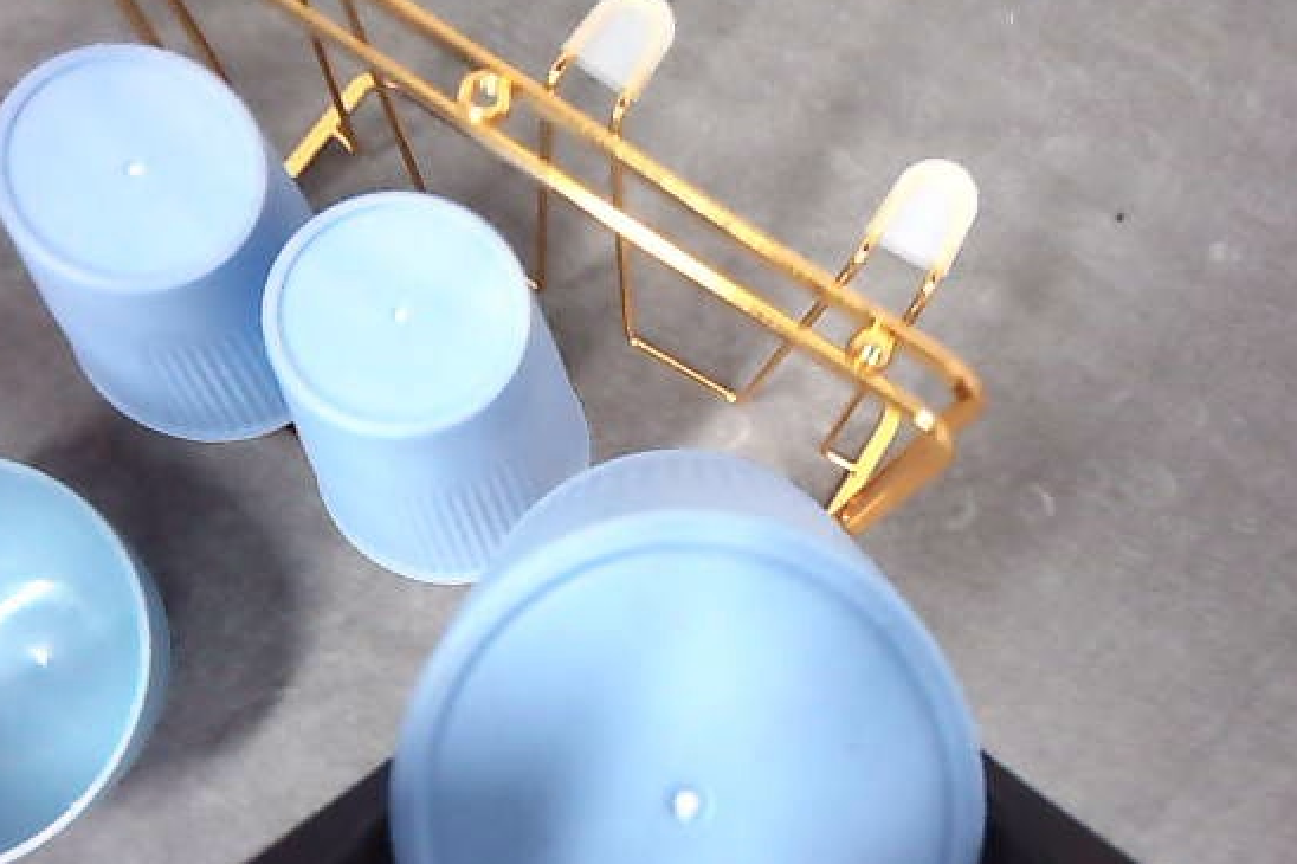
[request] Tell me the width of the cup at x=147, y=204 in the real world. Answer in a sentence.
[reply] The real width of the cup at x=147, y=204 is roughly 62 mm.
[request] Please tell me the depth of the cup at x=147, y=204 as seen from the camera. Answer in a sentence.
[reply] The cup at x=147, y=204 has a depth from the camera of 229 mm.
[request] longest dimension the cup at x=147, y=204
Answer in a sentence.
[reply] The longest side of the cup at x=147, y=204 is approximately 107 mm.
